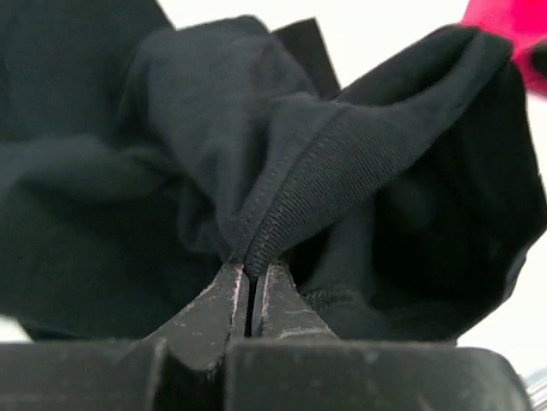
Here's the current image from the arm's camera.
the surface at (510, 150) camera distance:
7.8 inches
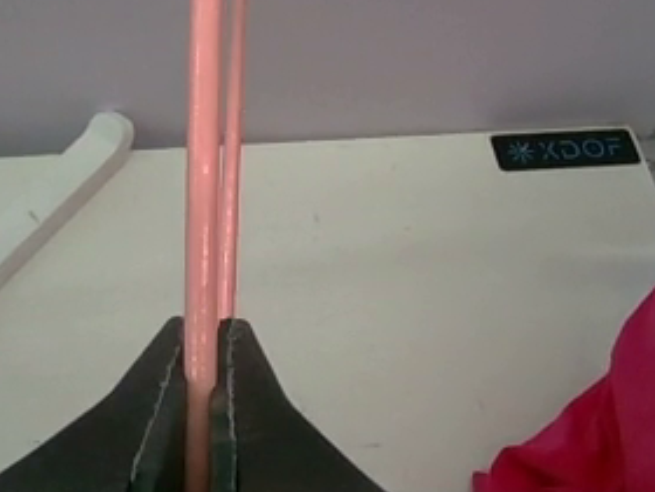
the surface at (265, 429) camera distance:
3.8 inches
